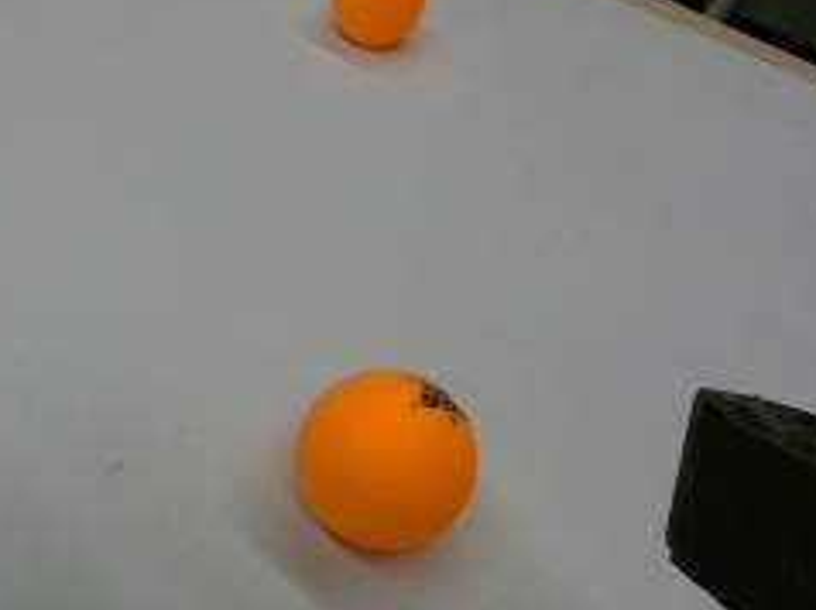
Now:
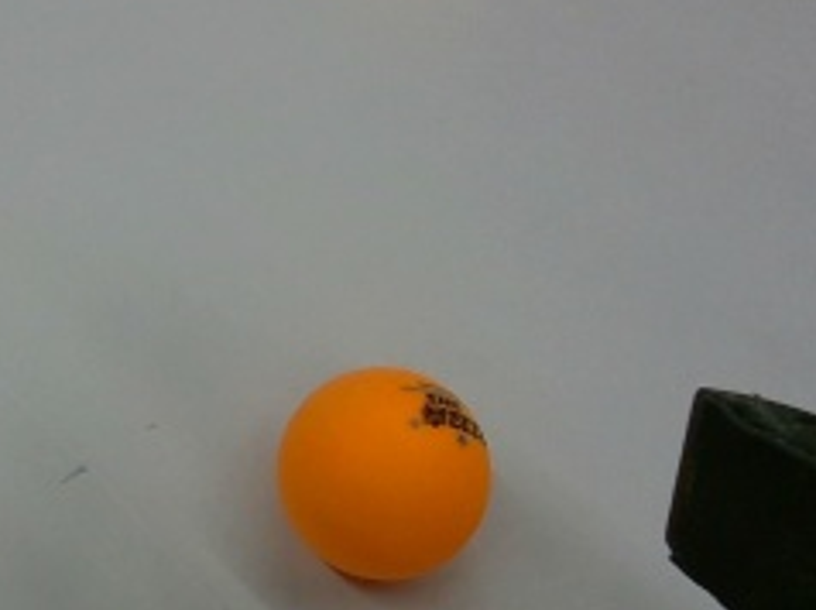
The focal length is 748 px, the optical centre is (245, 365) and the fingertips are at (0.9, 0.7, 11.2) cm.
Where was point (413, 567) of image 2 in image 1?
[412, 534]
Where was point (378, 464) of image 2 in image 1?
[384, 439]
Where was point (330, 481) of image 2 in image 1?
[340, 457]
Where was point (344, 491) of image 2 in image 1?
[355, 463]
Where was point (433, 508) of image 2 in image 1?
[430, 477]
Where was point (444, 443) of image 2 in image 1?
[438, 422]
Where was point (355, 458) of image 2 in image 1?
[364, 435]
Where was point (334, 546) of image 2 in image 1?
[345, 514]
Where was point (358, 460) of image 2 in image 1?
[367, 437]
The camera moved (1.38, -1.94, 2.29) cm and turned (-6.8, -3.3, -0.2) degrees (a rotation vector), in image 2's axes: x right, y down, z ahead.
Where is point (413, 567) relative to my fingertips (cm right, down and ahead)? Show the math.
Same point in image 1: (412, 534)
Lens distortion: small
With the camera's turn undone = (412, 534) rotated by (6.8, 3.3, 0.2) degrees = (454, 445)
Parallax in y = 445 − 567 = -122 px
Pixels from centre = 445 − 365 = 80 px
Depth = (focal length × move down − pixels from centre × move ahead) ÷ parallax = (748 × (-1.94) − 80 × 2.29) ÷ (-122) = (-1451.12 − 183.2) ÷ (-122) = -1634.32 ÷ (-122) = 13.4 cm
Right of the camera = (x − centre x) × depth ÷ focal length = (413 − 245) × 13.4 ÷ 748 = 3.0 cm
Down from the camera = (y − centre y) × depth ÷ focal length = (567 − 365) × 13.4 ÷ 748 = 3.6 cm
Offset = (right, down, depth) − fingertips = (3.0, 3.6, 13.4) − (0.9, 0.7, 11.2) = (2.1, 2.9, 2.2) cm
Would closing now pinch that exact spot? no
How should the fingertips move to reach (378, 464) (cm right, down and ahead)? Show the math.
Same point in image 1: (384, 439)
Lens distortion: small
With the camera's turn undone = (384, 439) rotated by (6.8, 3.3, 0.2) degrees = (428, 351)
Parallax in y = 351 − 464 = -113 px
Pixels from centre = 351 − 365 = -14 px
Depth = (focal length × move down − pixels from centre × move ahead) ÷ parallax = (748 × (-1.94) − (-14) × 2.29) ÷ (-113) = (-1451.12 − (-32.06)) ÷ (-113) = -1419.06 ÷ (-113) = 12.6 cm
Right of the camera = (x − centre x) × depth ÷ focal length = (378 − 245) × 12.6 ÷ 748 = 2.2 cm
Down from the camera = (y − centre y) × depth ÷ focal length = (464 − 365) × 12.6 ÷ 748 = 1.7 cm
Offset = (right, down, depth) − fingertips = (2.2, 1.7, 12.6) − (0.9, 0.7, 11.2) = (1.3, 1.0, 1.4) cm
Would closing now pinch that exact spot? maybe
